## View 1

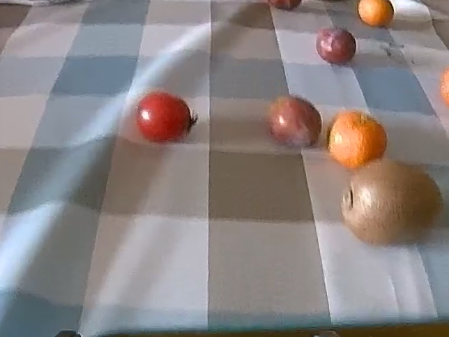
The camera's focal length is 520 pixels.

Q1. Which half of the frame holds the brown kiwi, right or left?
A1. right

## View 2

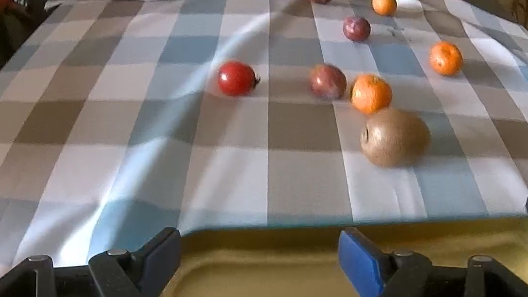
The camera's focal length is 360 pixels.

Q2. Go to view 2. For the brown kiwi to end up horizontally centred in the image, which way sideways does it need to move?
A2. left

